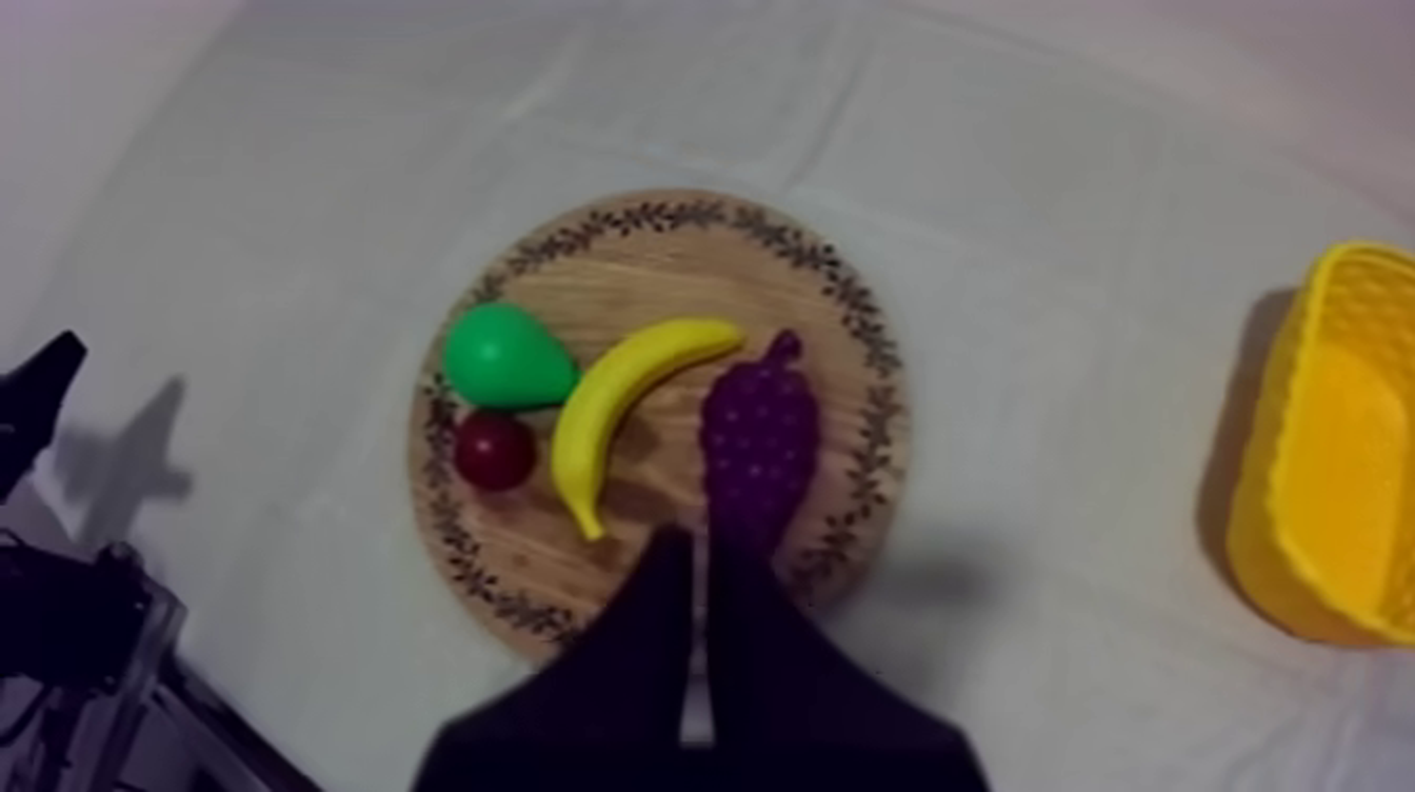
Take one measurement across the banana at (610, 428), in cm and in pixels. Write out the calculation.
True size ≈ 12.5 cm
Edge pixels: (563, 495), (691, 318)
Size in pixels = √((691 - 563)² + (495 - 318)²) = 218 px
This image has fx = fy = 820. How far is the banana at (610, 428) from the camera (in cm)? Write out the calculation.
Distance from the camera = focal length × true size / size in pixels = 820 × 12.5 / 218 = 47.0 cm
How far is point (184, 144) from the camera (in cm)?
64.8
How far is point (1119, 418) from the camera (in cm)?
44.8
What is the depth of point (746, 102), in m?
0.559
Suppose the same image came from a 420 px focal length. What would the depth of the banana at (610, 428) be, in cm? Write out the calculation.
Distance from the camera = focal length × true size / size in pixels = 420 × 12.5 / 218 = 24.1 cm
